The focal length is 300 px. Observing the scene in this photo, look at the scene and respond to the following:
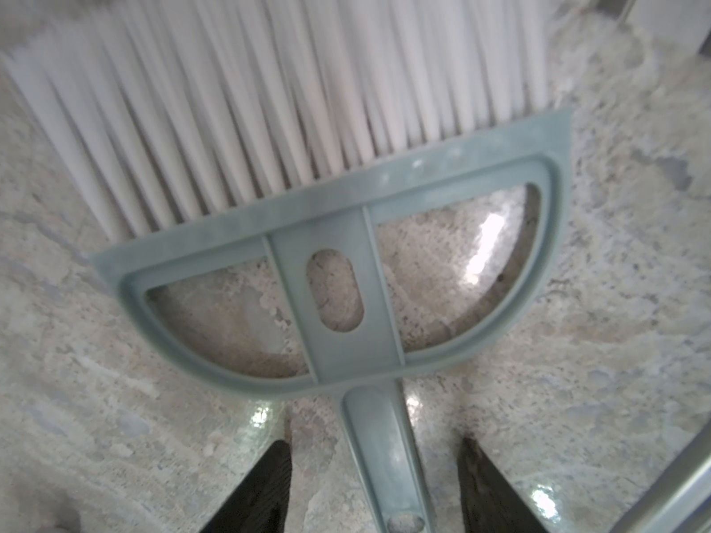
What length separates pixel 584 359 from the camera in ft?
0.253

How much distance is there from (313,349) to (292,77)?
0.062 metres

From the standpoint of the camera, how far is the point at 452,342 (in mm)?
79

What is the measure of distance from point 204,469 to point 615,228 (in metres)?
0.139

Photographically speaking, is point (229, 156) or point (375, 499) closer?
point (229, 156)

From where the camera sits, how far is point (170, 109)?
71 millimetres

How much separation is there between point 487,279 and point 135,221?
0.295ft

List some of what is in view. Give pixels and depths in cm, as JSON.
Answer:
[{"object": "brush", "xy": [324, 258], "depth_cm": 7.7}]

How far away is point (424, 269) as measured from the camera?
75mm

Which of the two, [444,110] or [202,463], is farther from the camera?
[202,463]

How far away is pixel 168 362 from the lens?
0.086 metres

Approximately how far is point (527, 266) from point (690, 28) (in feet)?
0.162

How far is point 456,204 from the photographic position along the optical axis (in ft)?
0.230

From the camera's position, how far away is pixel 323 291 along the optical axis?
0.259 feet

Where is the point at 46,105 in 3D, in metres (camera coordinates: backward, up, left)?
(-0.073, 0.034, 0.070)

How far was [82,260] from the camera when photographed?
3.29 inches

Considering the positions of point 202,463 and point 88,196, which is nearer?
point 88,196

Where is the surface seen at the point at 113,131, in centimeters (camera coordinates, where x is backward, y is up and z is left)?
(-7.4, 2.9, 5.6)
